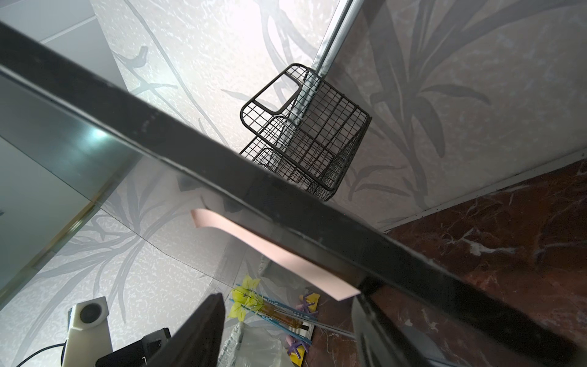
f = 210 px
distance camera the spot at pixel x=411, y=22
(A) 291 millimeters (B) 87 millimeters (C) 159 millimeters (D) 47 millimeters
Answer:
A
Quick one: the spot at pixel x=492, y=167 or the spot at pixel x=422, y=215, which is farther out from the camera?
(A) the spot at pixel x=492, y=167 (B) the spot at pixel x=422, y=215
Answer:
B
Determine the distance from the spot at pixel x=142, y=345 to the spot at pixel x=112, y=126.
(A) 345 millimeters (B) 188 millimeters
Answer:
A
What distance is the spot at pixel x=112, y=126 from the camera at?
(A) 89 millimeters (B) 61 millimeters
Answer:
B
